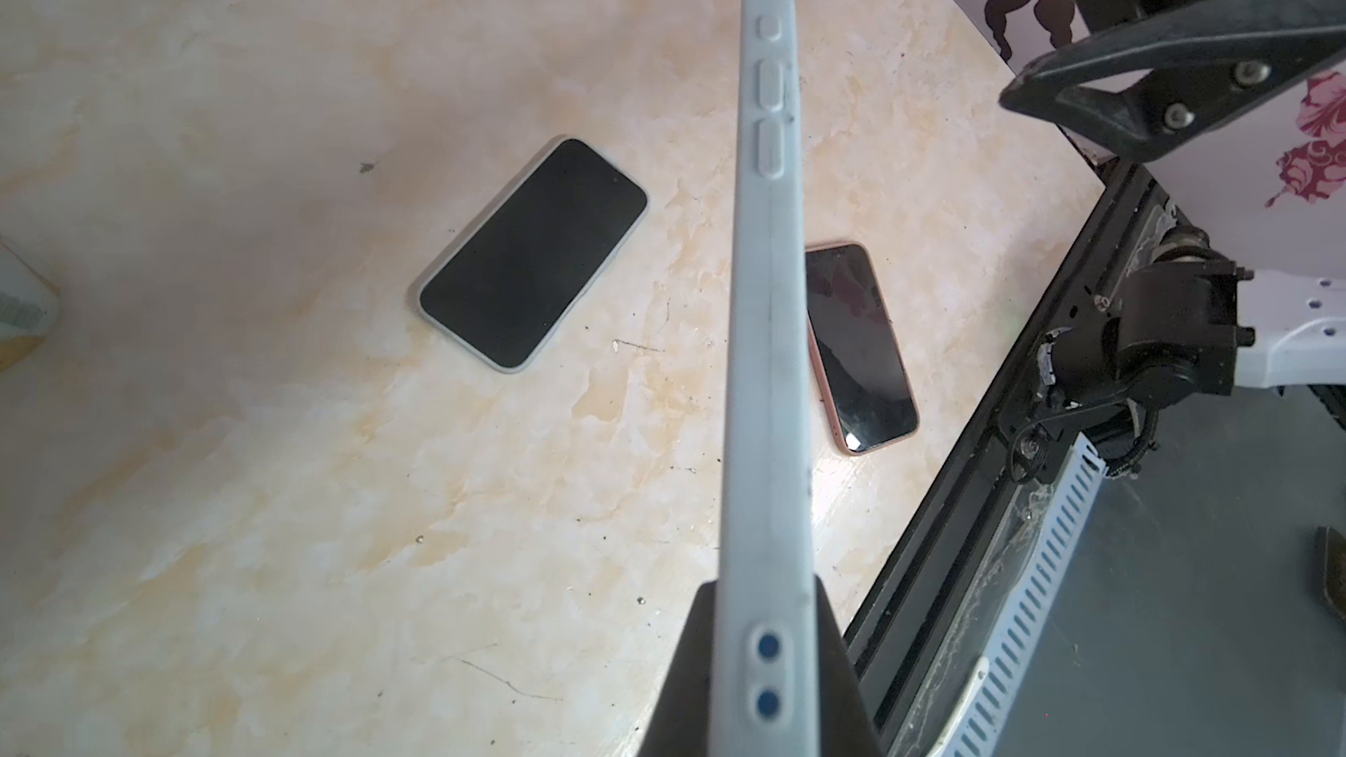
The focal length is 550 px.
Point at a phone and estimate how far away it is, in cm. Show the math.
Position in the image: (501, 295)
Edge pixels: (460, 341), (605, 158)
Size in the image = sqrt((605 - 460)^2 + (341 - 158)^2) = 233 px
Actual size: about 14.7 cm
Depth = focal length * actual size / size in the image = 550 * 14.7 / 233 = 34.7 cm
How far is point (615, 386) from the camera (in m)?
0.354
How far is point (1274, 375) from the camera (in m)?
0.358
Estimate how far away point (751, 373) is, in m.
0.072
